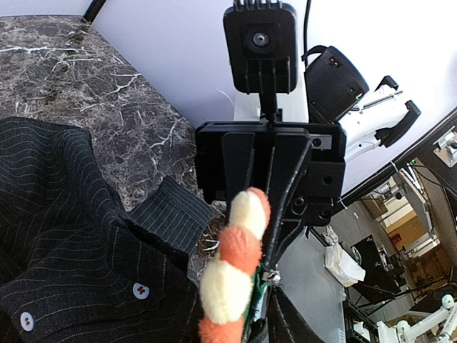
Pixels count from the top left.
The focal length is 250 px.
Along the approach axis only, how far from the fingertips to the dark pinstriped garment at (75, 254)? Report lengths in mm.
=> 96 millimeters
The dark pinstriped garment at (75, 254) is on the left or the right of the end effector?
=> Left
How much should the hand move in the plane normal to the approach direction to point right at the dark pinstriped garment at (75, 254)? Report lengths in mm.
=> Left: 158 millimeters, down: 79 millimeters
